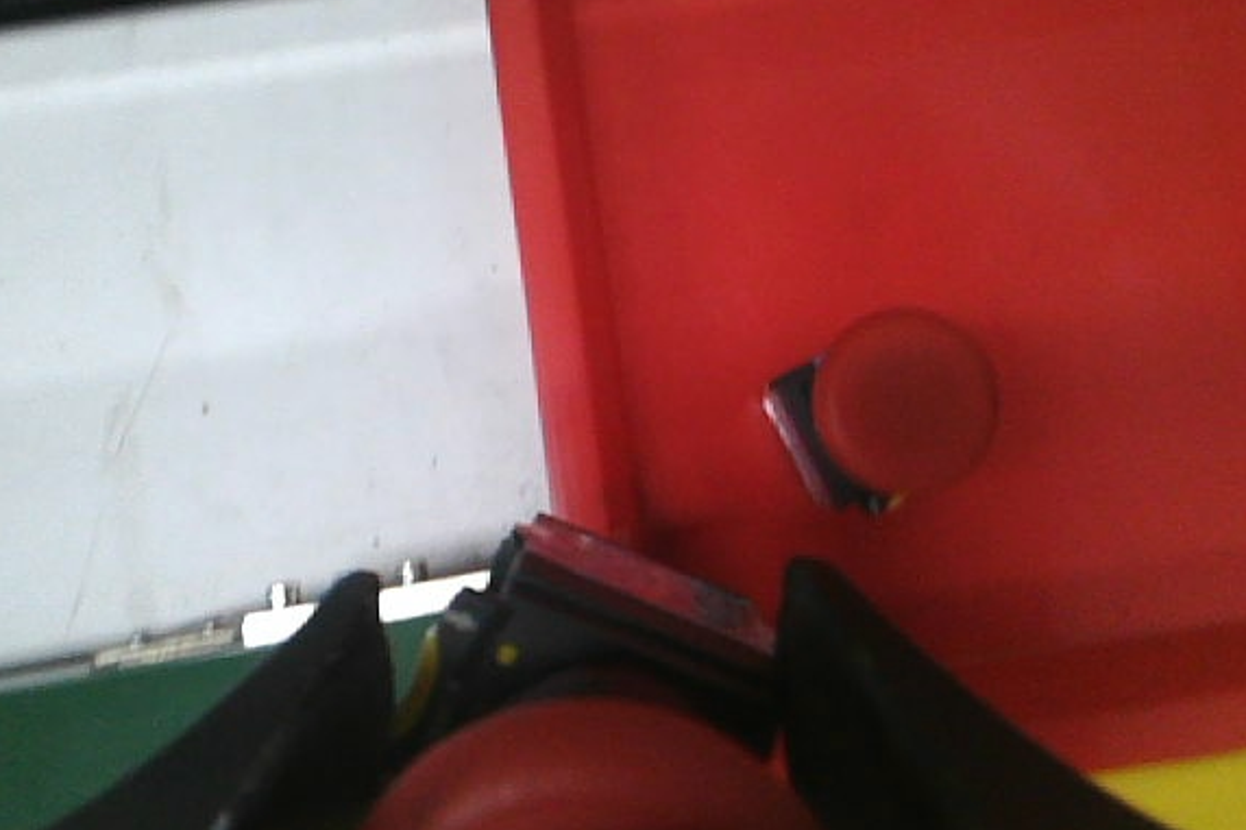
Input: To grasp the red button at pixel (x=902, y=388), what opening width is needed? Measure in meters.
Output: 0.037 meters
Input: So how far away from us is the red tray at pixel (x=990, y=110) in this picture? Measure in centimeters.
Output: 30.8 centimeters
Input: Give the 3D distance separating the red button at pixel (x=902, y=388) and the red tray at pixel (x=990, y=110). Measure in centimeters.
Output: 12.7 centimeters
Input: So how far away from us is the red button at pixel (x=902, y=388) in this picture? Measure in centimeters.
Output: 22.2 centimeters
